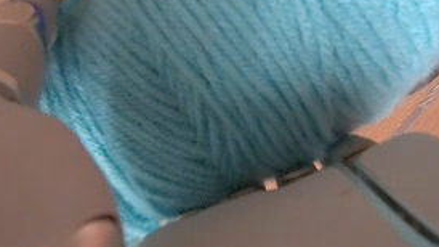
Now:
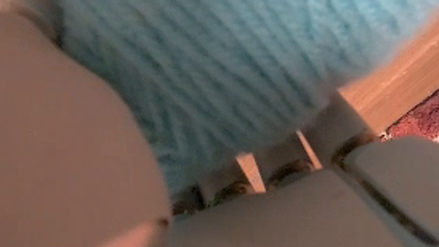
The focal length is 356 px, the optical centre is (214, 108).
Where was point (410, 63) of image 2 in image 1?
out of view
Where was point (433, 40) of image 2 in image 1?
out of view
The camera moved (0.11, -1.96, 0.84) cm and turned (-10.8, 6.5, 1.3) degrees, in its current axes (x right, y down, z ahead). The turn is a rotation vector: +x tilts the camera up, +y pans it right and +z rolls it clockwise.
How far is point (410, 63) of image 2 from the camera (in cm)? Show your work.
Same point in image 1: out of view, so can't triangulate
Depth ~ 42.2 cm
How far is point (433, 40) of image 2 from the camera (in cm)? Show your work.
Same point in image 1: out of view, so can't triangulate
Depth ~ 39.4 cm
